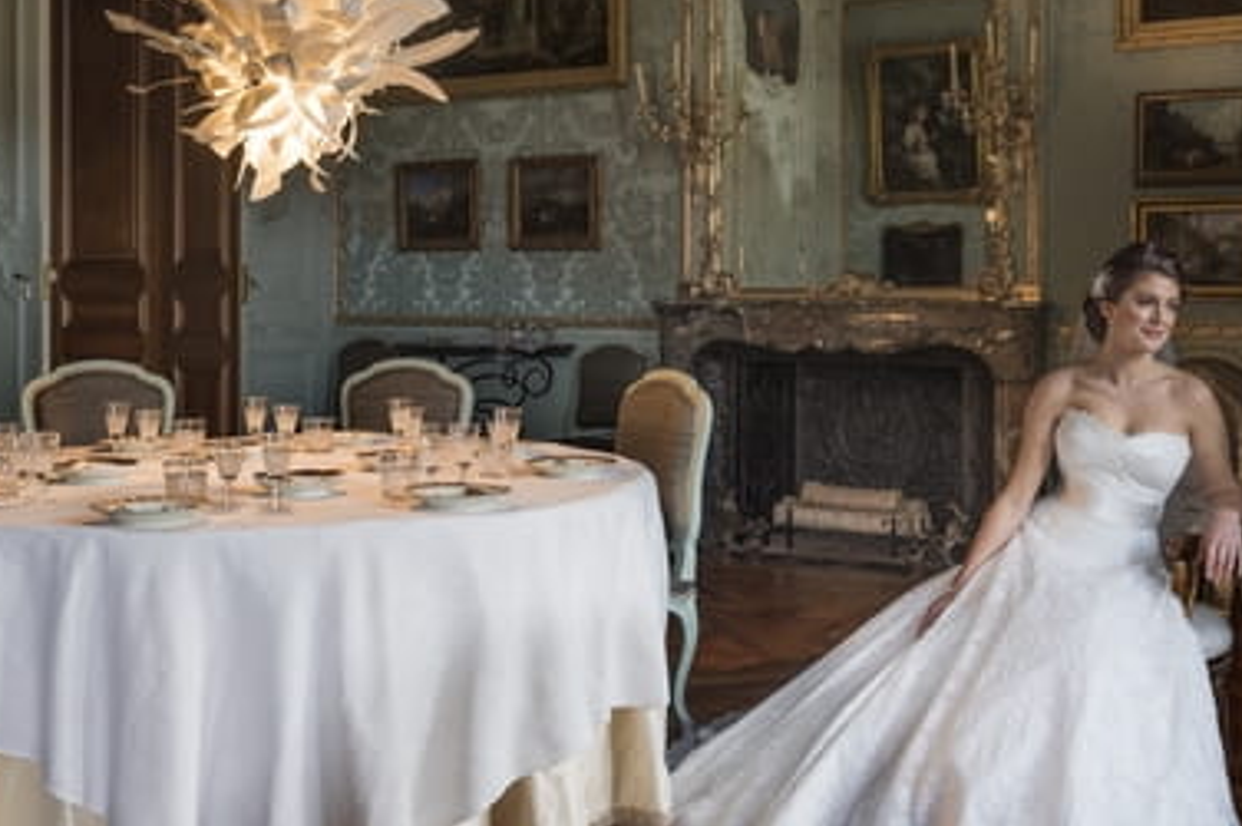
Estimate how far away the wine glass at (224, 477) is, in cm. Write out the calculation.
Endpoints: (227, 440), (224, 514)
Actual span ≈ 15.9 cm
Span in the image = √((227 − 224)² + (514 − 440)²) = 74 px
Focal length ≈ 1480 px
Distance = focal length × actual span / span in the image = 1480 × 15.9 / 74 = 318.0 cm
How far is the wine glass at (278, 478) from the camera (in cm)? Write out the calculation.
Endpoints: (275, 435), (279, 512)
Actual span ≈ 15.3 cm
Span in the image = √((279 − 275)² + (512 − 435)²) = 77 px
Distance = focal length × actual span / span in the image = 1480 × 15.3 / 77 = 294.1 cm
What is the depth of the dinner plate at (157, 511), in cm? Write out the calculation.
Endpoints: (102, 513), (200, 513)
Actual span ≈ 17.7 cm
Span in the image = 200 − 102 = 98 px
Distance = focal length × actual span / span in the image = 1480 × 17.7 / 98 = 267.3 cm
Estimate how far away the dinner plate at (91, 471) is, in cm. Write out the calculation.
Endpoints: (56, 472), (136, 472)
Actual span ≈ 17.4 cm
Span in the image = 136 − 56 = 80 px
Distance = focal length × actual span / span in the image = 1480 × 17.4 / 80 = 321.9 cm
